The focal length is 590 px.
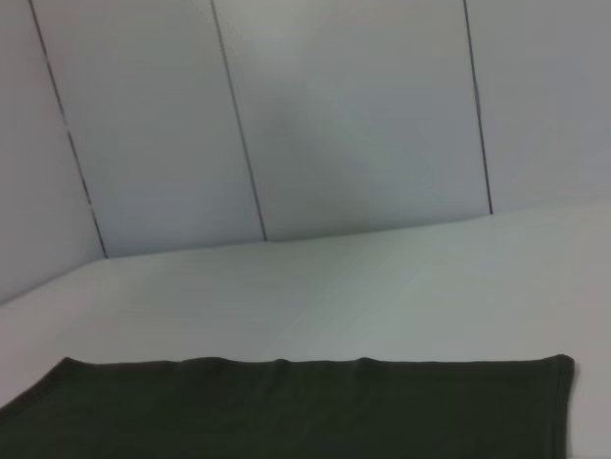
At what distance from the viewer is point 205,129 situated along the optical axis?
3.367 ft

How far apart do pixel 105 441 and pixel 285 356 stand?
0.574ft

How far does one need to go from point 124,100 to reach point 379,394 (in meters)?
0.805

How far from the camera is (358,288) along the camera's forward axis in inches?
28.37

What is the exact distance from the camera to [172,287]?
35.41 inches

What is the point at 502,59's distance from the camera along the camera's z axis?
82.0 centimetres

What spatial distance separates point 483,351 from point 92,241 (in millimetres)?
906

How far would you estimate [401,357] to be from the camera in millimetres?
526

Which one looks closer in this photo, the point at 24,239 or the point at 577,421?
the point at 577,421

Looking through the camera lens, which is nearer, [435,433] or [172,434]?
[435,433]

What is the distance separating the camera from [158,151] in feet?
3.547

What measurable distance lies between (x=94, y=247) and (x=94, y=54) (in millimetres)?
374

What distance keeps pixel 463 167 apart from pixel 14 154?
767 mm

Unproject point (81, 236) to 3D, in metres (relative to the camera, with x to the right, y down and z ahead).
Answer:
(-0.439, 0.014, 1.177)

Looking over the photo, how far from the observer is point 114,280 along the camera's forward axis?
1.023m

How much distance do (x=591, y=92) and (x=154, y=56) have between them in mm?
690

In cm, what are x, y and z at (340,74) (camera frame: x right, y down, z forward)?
(5.3, -23.5, 90.0)

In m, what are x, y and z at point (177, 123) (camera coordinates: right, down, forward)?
(-0.224, -0.186, 1.046)

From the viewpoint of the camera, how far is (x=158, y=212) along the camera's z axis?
112.2 cm

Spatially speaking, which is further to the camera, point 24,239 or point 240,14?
point 24,239

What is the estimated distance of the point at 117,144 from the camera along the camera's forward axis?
111.6cm

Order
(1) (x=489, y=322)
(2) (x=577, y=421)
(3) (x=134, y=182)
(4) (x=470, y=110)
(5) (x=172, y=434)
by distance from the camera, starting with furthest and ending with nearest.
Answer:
(3) (x=134, y=182) > (4) (x=470, y=110) > (1) (x=489, y=322) > (5) (x=172, y=434) > (2) (x=577, y=421)

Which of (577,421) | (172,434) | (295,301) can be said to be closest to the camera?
(577,421)
